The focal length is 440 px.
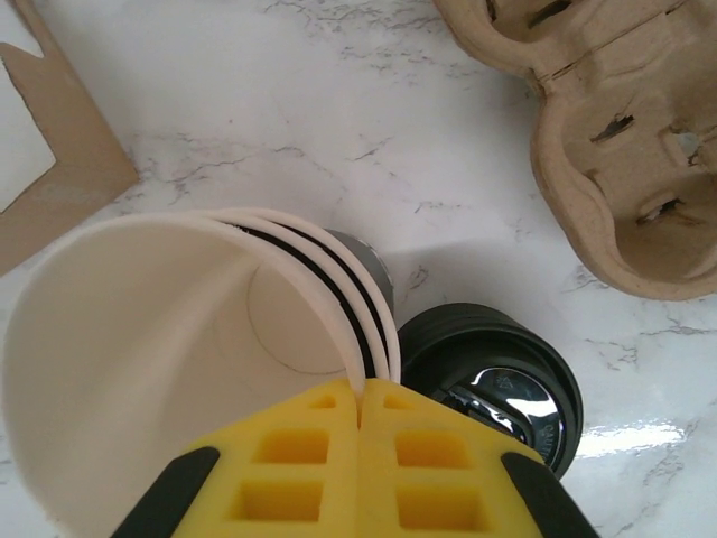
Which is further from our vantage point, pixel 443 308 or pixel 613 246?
pixel 443 308

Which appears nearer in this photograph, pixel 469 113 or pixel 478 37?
pixel 478 37

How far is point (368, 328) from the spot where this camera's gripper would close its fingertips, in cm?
1.7

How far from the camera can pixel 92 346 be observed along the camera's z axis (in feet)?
0.401

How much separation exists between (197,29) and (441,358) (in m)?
0.213

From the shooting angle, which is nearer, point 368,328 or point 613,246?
point 368,328

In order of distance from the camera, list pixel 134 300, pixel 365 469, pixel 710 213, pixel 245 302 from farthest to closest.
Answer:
pixel 710 213, pixel 245 302, pixel 134 300, pixel 365 469

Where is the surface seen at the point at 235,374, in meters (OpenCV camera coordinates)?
(-0.045, 0.040, 0.161)

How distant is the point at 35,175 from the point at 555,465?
0.830 feet

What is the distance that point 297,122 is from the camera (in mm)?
235

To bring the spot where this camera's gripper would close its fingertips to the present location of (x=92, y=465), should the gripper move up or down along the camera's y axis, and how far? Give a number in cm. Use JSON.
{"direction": "down", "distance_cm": 2.4}

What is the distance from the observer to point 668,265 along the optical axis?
7.19 inches

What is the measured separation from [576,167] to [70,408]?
0.224 metres

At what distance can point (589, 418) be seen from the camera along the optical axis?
232 millimetres

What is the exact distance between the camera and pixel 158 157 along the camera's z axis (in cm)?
24.2

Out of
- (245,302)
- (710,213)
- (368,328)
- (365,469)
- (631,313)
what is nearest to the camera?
(365,469)

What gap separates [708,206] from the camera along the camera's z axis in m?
0.199

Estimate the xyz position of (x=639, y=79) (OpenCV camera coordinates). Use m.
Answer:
(0.113, -0.075, 0.174)

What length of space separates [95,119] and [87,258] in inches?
6.58

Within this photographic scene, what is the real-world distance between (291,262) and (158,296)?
2.62 inches

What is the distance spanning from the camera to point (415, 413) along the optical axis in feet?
0.245

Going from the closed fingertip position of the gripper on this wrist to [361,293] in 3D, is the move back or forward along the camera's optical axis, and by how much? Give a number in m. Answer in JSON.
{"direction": "forward", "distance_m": 0.022}

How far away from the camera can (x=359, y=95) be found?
23.1 centimetres

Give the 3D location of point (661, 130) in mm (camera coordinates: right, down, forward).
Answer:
(145, -65, 207)

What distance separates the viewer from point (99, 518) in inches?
4.43

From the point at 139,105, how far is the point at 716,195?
296 millimetres

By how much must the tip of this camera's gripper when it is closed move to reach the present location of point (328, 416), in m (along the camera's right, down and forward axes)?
(-0.006, -0.005, -0.022)
